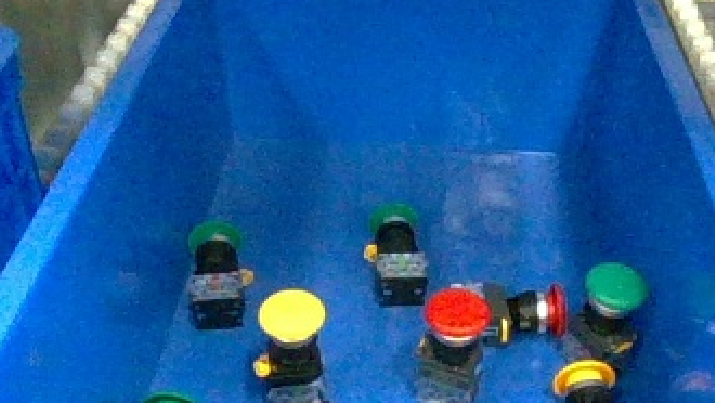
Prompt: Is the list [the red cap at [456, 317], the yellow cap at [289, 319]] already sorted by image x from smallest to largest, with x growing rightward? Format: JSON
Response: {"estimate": "no"}

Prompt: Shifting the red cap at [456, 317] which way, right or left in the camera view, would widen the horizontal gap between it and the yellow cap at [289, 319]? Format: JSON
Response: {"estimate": "right"}

